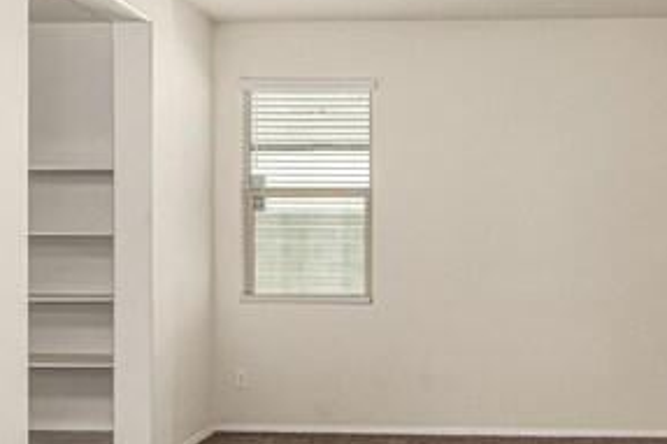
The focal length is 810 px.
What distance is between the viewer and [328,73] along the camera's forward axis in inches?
211

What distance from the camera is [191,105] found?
5.04 m

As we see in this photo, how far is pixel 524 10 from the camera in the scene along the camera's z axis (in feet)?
16.0

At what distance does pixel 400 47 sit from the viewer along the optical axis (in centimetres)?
526

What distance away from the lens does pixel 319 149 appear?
537cm

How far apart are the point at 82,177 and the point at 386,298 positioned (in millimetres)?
2175

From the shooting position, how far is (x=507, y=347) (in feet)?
16.6

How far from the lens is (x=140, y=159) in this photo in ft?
14.3

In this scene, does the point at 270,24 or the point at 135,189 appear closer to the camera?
the point at 135,189

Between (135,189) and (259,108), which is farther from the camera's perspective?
(259,108)

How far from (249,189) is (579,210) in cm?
216

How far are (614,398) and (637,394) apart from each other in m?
0.15

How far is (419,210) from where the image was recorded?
17.0 feet

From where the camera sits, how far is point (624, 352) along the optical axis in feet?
16.2

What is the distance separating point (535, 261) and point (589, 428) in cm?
112

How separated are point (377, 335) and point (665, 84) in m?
2.45

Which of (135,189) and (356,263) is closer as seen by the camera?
(135,189)

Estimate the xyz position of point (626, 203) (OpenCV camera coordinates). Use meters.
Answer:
(1.87, -0.12, 4.95)

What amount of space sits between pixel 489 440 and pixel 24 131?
3197mm

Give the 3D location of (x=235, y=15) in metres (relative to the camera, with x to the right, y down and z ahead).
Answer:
(-0.60, -1.31, 5.30)

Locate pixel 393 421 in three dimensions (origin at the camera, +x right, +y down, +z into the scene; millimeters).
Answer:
(403, 1294, 5188)
